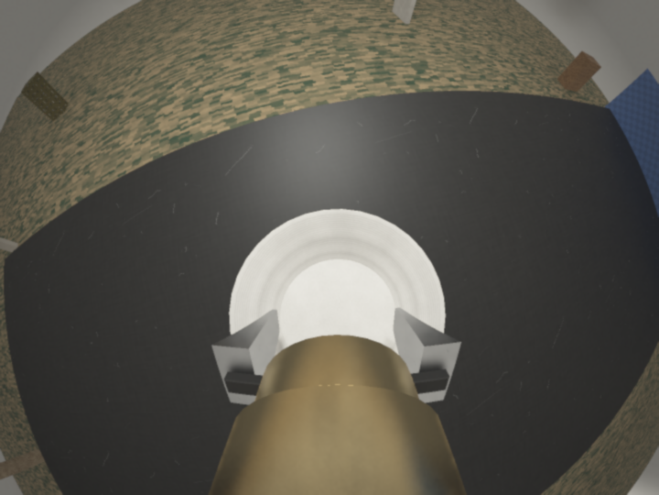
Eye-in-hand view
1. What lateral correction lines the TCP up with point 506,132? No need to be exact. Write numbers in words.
right by nineteen centimetres
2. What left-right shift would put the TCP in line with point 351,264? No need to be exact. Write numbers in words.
right by one centimetre
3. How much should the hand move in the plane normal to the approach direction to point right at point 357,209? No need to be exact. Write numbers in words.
right by two centimetres, then up by six centimetres
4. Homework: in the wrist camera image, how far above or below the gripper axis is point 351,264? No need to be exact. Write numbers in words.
up by two centimetres
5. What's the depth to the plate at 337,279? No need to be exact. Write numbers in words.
eighteen centimetres
